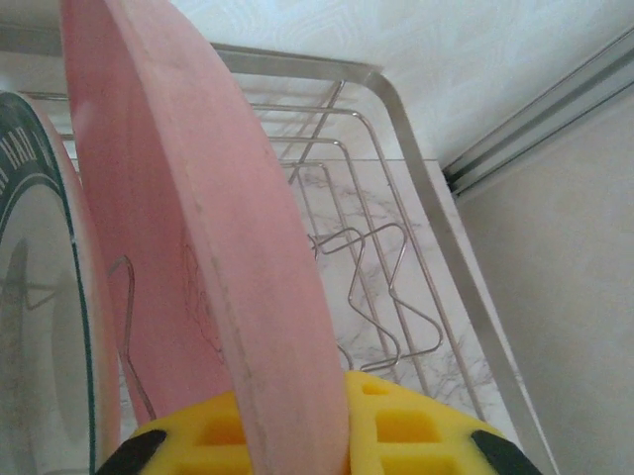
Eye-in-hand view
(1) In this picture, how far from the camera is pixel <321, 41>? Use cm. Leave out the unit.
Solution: 22.0
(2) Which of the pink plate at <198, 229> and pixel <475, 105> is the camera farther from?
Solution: pixel <475, 105>
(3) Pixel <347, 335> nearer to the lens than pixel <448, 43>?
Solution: no
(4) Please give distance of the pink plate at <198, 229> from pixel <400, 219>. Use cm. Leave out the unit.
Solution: 34.1
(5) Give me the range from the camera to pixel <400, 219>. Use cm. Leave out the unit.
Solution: 37.1
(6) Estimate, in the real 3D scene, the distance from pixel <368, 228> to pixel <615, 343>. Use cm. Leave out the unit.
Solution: 24.6
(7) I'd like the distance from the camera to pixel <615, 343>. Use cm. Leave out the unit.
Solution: 34.7
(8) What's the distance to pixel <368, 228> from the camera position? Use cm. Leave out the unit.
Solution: 34.9
